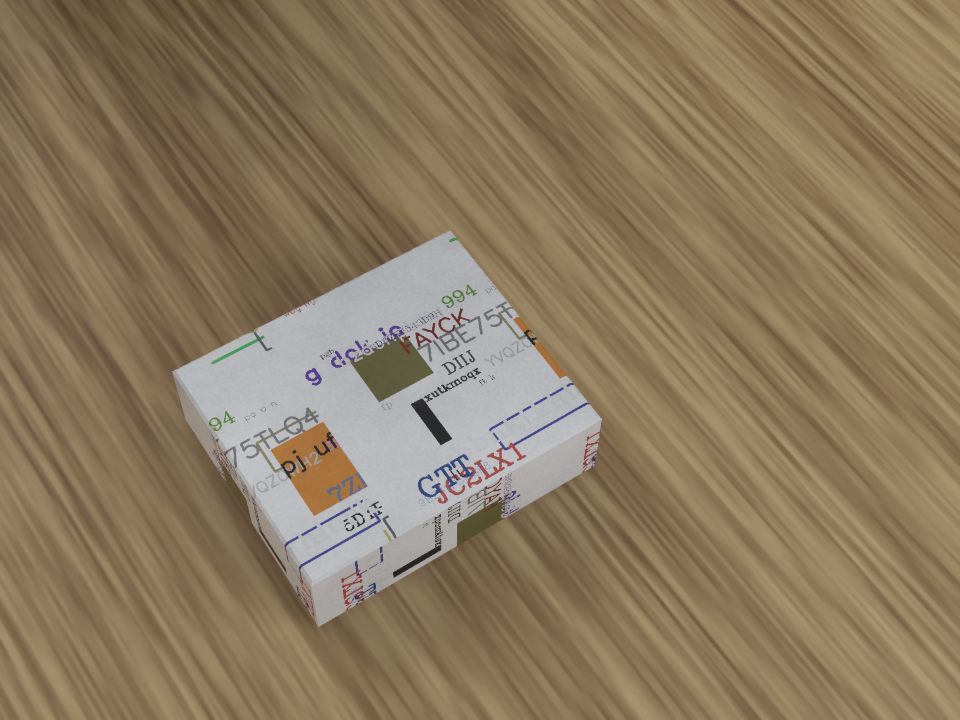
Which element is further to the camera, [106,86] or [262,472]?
[106,86]

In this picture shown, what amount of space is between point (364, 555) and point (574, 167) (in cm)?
15.6

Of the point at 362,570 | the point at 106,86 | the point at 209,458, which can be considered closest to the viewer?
the point at 362,570

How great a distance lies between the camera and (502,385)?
15.97 inches

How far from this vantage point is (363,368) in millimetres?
408

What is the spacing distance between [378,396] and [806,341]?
12.7cm

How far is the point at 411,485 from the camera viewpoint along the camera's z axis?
1.278ft

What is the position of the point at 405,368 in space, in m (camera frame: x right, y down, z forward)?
(-0.019, 0.002, 0.408)

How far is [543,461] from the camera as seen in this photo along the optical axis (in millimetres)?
400

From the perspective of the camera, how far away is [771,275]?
45.8 cm

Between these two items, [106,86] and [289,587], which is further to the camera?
[106,86]

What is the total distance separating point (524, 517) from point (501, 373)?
0.039m

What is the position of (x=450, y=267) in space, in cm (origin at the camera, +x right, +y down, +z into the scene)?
(-0.8, -2.5, 42.6)

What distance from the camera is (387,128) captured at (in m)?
0.486

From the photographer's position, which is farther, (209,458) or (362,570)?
(209,458)

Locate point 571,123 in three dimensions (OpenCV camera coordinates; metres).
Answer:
(0.029, -0.074, 0.488)

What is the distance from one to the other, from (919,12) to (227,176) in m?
0.233

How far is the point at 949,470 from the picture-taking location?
42.4 centimetres

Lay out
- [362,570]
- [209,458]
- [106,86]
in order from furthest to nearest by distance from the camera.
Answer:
1. [106,86]
2. [209,458]
3. [362,570]

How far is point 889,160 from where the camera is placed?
482 mm

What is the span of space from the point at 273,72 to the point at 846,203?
18.4cm

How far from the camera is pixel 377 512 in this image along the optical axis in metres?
0.385

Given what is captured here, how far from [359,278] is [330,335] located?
0.065 feet
